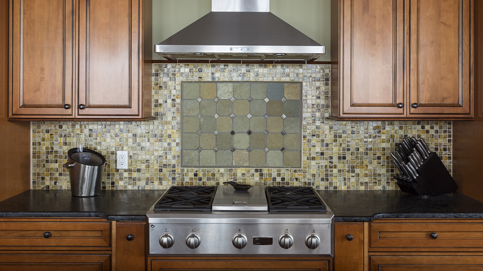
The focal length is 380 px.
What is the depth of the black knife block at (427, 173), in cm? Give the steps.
Edges: (400, 189), (443, 163)
Real span parallel to the image plane ≈ 32.0 cm
Span in the image = √((443 − 400)² + (189 − 163)²) = 50 px
Distance from the camera = focal length × real span ÷ span in the image = 380 × 32.0 ÷ 50 = 243.2 cm
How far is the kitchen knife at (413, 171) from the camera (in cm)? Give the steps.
Edges: (407, 162), (416, 177)
Real span parallel to the image plane ≈ 11.0 cm
Span in the image = √((416 − 407)² + (177 − 162)²) = 17 px
Distance from the camera = focal length × real span ÷ span in the image = 380 × 11.0 ÷ 17 = 245.9 cm
